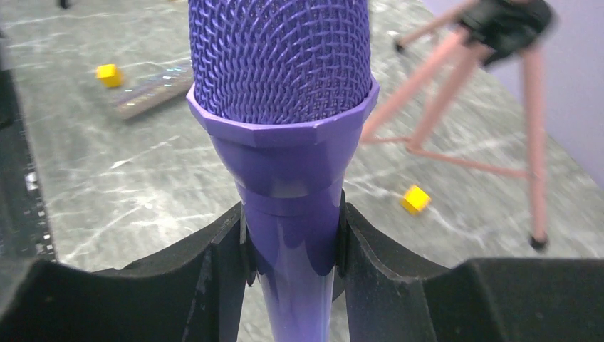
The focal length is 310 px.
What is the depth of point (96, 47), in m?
0.55
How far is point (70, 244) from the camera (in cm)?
42.0
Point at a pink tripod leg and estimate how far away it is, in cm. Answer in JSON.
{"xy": [531, 56], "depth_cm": 21.7}
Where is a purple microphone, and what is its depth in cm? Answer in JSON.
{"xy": [282, 97], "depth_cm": 7.4}
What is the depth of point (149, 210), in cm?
43.5
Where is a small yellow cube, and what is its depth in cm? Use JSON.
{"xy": [416, 199], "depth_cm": 40.5}
